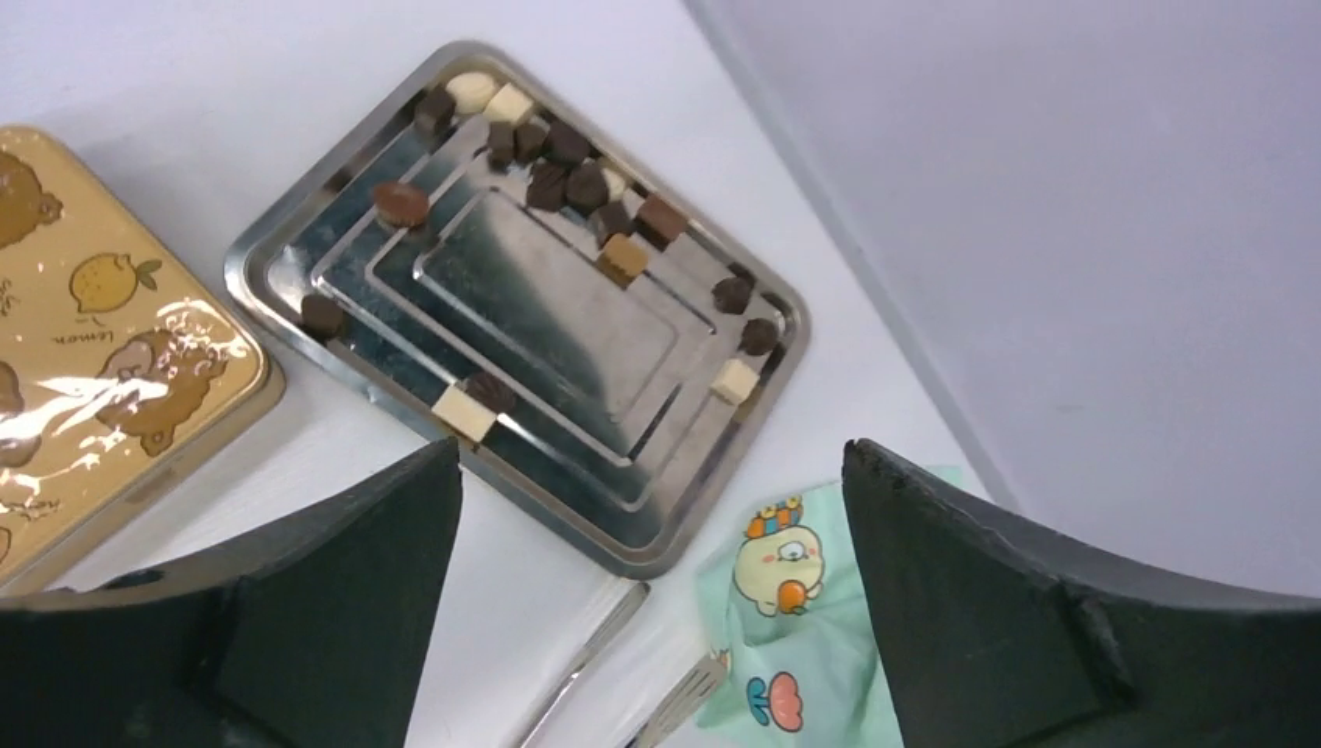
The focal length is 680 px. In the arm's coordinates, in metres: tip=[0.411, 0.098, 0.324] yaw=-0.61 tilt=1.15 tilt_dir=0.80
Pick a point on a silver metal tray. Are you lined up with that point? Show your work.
Silver metal tray: pixel (612, 452)
Spot straight below the gripper: (489, 508)
Offset right in the picture ≈ 0.081 m
Offset up in the picture ≈ 0.040 m
Picture right, in the arm's axes = (cos(yaw), sin(yaw)) = (cos(-0.61), sin(-0.61)) = (0.820, -0.573)
Picture up, in the arm's axes = (-sin(yaw), cos(yaw)) = (0.573, 0.820)
Move = offset right × picture right + offset up × picture up = 0.081 × (0.820, -0.573) + 0.040 × (0.573, 0.820) = (0.089, -0.014) m
Goal = tip + move = (0.411, 0.098) + (0.089, -0.014) = (0.500, 0.084) m
Length of the move = √(0.089² + (-0.014)²) = 0.090 m
Lined up (within 0.02 m)? 0.090 ≥ 0.02, so no
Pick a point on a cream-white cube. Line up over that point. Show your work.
Cream-white cube: pixel (460, 412)
Spot straight below the gripper: (489, 508)
Offset right in the picture ≈ -0.024 m
Offset up in the picture ≈ 0.059 m
Picture right, in the arm's axes = (cos(yaw), sin(yaw)) = (cos(-0.61), sin(-0.61)) = (0.820, -0.573)
Picture up, in the arm's axes = (-sin(yaw), cos(yaw)) = (0.573, 0.820)
Move = offset right × picture right + offset up × picture up = -0.024 × (0.820, -0.573) + 0.059 × (0.573, 0.820) = (0.014, 0.062) m
Goal = tip + move = (0.411, 0.098) + (0.014, 0.062) = (0.425, 0.160) m
Length of the move = √(0.014² + 0.062²) = 0.064 m
Lined up already (within 0.02 m)? 0.064 ≥ 0.02, so no
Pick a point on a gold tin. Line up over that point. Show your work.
Gold tin: pixel (139, 377)
Spot straight below the gripper: (489, 508)
Offset right in the picture ≈ -0.185 m
Offset up in the picture ≈ 0.060 m
Picture right, in the arm's axes = (cos(yaw), sin(yaw)) = (cos(-0.61), sin(-0.61)) = (0.820, -0.573)
Picture up, in the arm's axes = (-sin(yaw), cos(yaw)) = (0.573, 0.820)
Move = offset right × picture right + offset up × picture up = -0.185 × (0.820, -0.573) + 0.060 × (0.573, 0.820) = (-0.117, 0.155) m
Goal = tip + move = (0.411, 0.098) + (-0.117, 0.155) = (0.294, 0.253) m
Length of the move = √((-0.117)² + 0.155²) = 0.194 m
Lined up already (within 0.02 m)? 0.194 ≥ 0.02, so no
